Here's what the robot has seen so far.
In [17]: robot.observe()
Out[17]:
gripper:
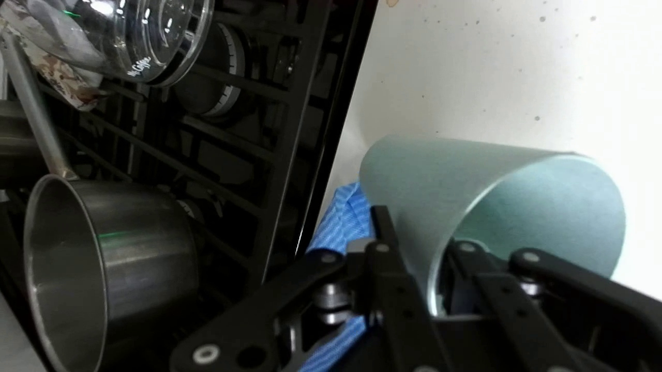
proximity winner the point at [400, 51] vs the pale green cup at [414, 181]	the pale green cup at [414, 181]
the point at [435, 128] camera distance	271 mm
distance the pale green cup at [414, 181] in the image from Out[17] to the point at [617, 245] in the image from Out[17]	81 mm
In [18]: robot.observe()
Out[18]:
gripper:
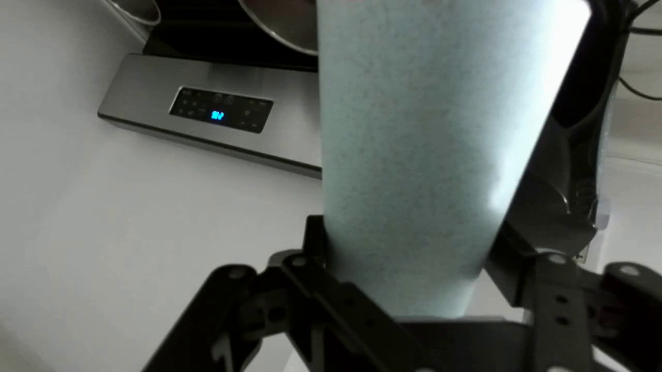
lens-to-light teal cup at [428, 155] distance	105 mm
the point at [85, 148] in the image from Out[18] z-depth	887 mm
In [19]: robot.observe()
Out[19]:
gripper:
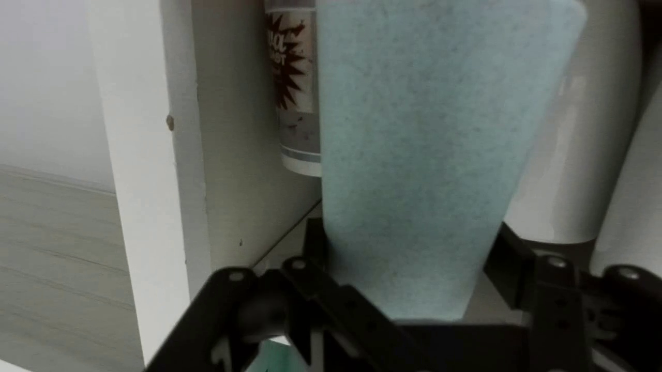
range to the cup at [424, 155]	109 mm
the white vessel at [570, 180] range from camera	230 mm
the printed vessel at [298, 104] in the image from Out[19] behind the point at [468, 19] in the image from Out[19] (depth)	141 mm
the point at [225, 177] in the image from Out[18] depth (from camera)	746 mm
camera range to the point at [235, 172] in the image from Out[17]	403 mm
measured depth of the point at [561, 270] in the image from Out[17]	114 mm
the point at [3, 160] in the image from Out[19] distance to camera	693 mm
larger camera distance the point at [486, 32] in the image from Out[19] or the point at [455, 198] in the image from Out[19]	the point at [455, 198] in the image from Out[19]
